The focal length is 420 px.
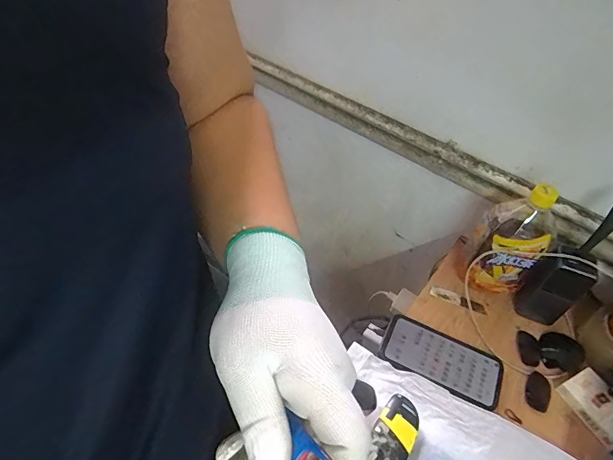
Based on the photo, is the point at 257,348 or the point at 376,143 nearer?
the point at 257,348

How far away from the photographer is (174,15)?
0.804 feet

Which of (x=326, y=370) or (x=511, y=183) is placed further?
(x=511, y=183)

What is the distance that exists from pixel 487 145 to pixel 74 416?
77.0 centimetres

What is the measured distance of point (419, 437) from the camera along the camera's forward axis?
418 millimetres

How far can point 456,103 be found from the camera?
0.756 m

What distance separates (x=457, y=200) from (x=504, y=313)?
0.645 feet

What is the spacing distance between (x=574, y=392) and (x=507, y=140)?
416mm

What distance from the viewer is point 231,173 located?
0.316 meters

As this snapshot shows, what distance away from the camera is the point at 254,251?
0.880ft

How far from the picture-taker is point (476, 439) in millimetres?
408

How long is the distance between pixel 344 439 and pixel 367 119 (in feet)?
1.980

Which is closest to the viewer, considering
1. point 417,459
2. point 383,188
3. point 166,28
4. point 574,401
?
point 166,28

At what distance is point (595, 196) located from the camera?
0.684 meters

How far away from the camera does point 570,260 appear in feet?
1.853

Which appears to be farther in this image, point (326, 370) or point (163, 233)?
point (163, 233)

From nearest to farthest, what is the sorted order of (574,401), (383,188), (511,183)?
1. (574,401)
2. (511,183)
3. (383,188)

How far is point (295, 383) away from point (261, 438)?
3.1 cm

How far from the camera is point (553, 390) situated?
579mm

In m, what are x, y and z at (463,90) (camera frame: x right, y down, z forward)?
(0.270, -0.240, 0.723)

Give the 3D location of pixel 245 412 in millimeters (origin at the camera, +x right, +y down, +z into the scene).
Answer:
(-31, 92, 213)

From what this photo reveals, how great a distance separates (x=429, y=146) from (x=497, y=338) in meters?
0.317

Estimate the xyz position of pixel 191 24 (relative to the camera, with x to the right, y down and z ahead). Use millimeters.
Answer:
(-71, -126, 258)
